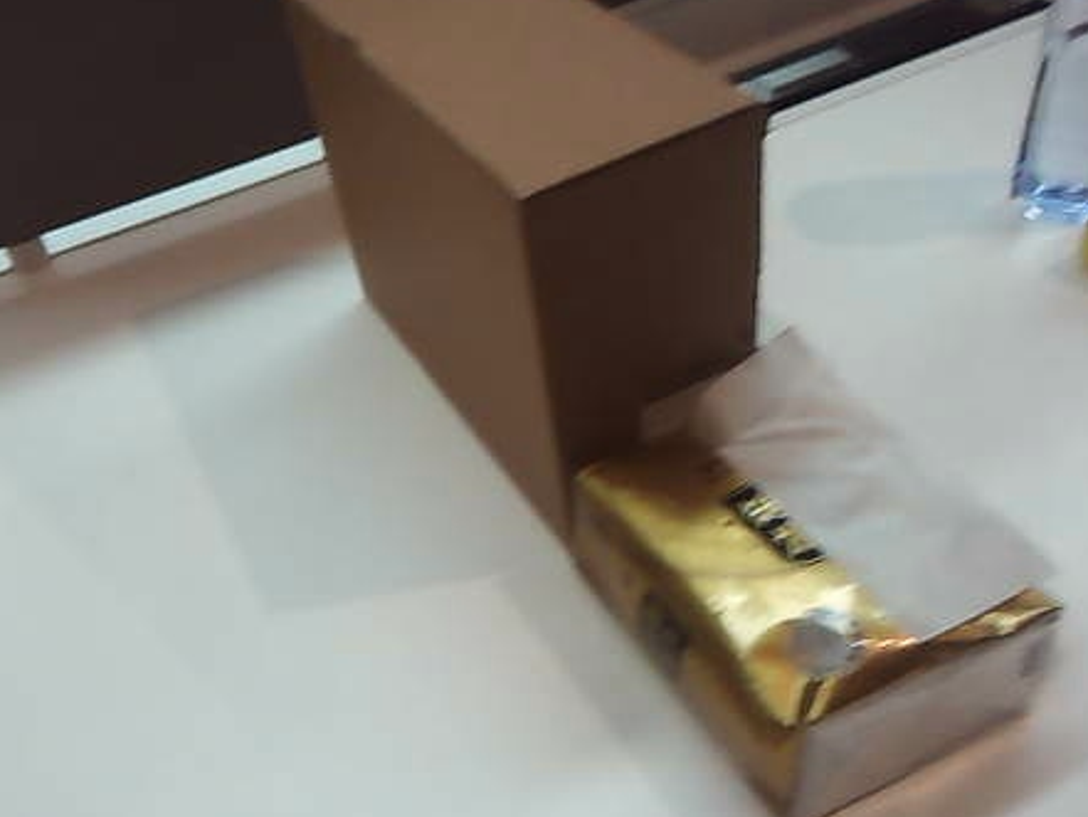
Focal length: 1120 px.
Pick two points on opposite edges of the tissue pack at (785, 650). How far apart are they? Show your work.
Physical size ≈ 14.8 cm
Edges: (579, 558), (975, 735)
Apparent size = √((975 - 579)² + (735 - 558)²) = 434 px
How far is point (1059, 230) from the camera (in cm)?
57.8
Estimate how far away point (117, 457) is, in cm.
55.9
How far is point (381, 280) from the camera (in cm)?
57.6
